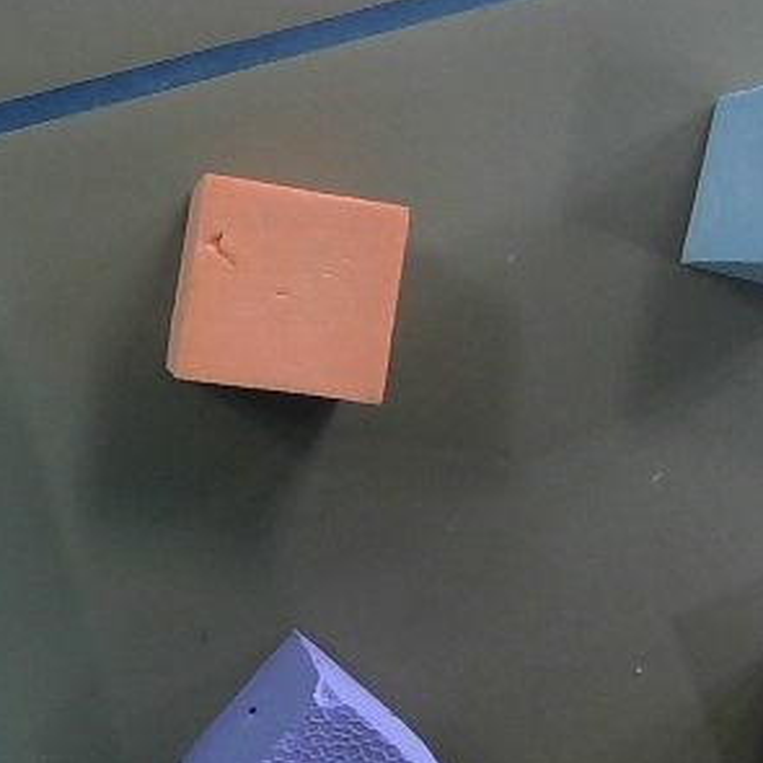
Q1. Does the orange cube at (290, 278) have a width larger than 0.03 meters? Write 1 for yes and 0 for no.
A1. 1

